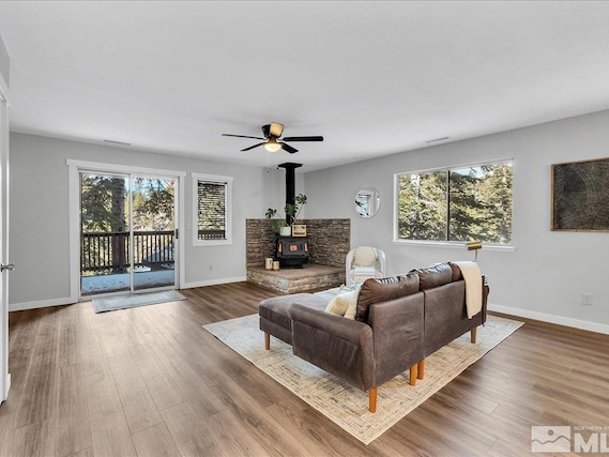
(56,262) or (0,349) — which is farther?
(56,262)

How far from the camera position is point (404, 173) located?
18.0ft

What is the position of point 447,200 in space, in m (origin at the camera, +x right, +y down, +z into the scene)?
(2.35, -0.46, 4.98)

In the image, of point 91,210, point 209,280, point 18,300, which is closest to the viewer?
point 18,300

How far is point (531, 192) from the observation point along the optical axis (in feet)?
13.1

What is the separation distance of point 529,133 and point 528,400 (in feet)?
11.1

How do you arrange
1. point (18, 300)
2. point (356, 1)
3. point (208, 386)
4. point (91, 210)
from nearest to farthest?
point (356, 1)
point (208, 386)
point (18, 300)
point (91, 210)

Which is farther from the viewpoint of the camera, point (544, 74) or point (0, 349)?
point (544, 74)

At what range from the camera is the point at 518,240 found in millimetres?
4127

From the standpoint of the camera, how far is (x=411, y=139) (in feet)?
15.2

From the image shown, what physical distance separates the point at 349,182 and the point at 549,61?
166 inches

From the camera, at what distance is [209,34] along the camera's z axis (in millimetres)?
2036

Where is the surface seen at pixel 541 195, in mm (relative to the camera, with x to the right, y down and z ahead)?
(3043, -428, 3922)

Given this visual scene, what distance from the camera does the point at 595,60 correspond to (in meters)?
2.40

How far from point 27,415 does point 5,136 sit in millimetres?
1943

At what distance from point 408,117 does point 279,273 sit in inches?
141

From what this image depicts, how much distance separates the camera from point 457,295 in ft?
9.06

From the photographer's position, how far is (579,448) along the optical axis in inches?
68.7

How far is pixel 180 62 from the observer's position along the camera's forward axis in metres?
2.39

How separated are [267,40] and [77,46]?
4.54 feet

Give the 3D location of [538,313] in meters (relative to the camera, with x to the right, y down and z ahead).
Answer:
(3.03, 1.09, 3.95)

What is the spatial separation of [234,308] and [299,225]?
2.82 metres
